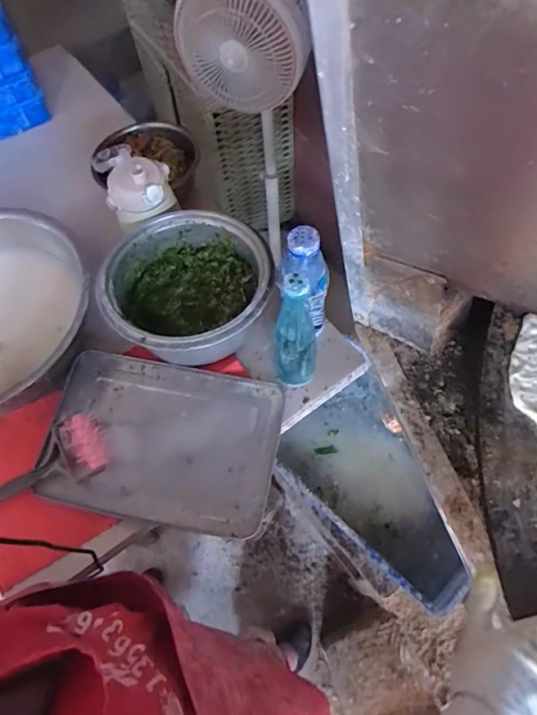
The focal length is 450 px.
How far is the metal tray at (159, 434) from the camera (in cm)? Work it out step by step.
Opposite edges: (56, 419), (275, 462)
Real span ~ 33.1 cm
Span in the image = sqrt((275 - 56)**2 + (462 - 419)**2) = 223 px
Depth = focal length * real span / span in the image = 450 * 33.1 / 223 = 66.8 cm
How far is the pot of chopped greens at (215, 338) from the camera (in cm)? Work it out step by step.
Opposite edges: (94, 288), (272, 288)
Real span ~ 27.8 cm
Span in the image = 272 - 94 = 178 px
Depth = focal length * real span / span in the image = 450 * 27.8 / 178 = 70.3 cm
